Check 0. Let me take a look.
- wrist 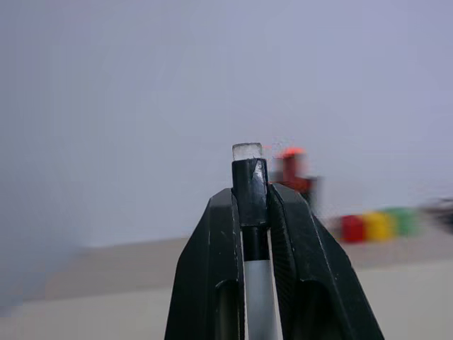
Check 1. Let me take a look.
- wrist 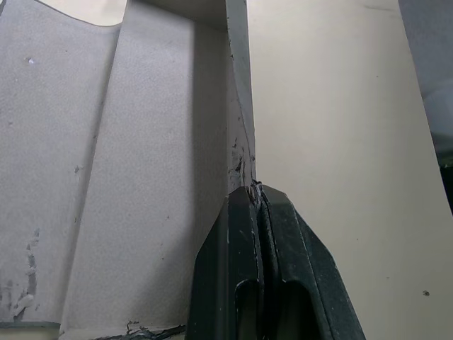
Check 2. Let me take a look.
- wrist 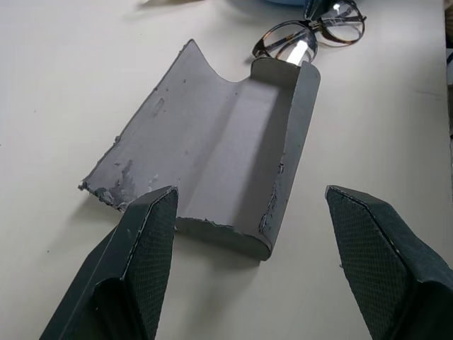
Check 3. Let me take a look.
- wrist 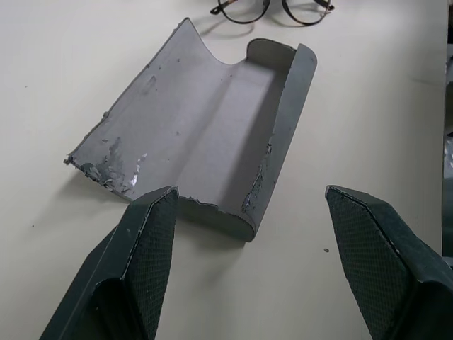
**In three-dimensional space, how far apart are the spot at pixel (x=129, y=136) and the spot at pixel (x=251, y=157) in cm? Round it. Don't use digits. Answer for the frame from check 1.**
six centimetres

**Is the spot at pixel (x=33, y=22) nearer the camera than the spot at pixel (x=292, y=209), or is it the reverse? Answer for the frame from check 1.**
the spot at pixel (x=292, y=209)

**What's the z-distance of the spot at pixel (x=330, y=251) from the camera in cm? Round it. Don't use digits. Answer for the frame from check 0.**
seven centimetres

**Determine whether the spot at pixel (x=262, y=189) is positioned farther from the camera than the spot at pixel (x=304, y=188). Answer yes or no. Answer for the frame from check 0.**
no

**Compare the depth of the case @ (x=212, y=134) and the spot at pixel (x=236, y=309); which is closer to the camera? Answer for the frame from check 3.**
the spot at pixel (x=236, y=309)

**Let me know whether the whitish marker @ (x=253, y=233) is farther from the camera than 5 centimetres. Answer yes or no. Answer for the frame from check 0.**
yes

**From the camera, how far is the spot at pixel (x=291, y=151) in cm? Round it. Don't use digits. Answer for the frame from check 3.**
twenty centimetres

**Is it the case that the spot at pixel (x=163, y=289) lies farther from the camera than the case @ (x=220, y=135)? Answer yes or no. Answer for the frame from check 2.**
no

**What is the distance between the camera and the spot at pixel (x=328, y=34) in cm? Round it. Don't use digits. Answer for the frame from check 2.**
twenty-nine centimetres

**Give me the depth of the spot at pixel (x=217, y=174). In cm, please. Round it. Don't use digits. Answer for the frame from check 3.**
nineteen centimetres

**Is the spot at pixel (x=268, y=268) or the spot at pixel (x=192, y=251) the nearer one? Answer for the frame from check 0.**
the spot at pixel (x=192, y=251)

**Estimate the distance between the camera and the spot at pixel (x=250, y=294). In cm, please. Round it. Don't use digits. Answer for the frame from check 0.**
nine centimetres

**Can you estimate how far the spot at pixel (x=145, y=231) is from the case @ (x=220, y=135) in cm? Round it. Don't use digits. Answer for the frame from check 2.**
sixteen centimetres

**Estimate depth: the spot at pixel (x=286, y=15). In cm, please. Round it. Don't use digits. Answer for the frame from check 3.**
thirty centimetres

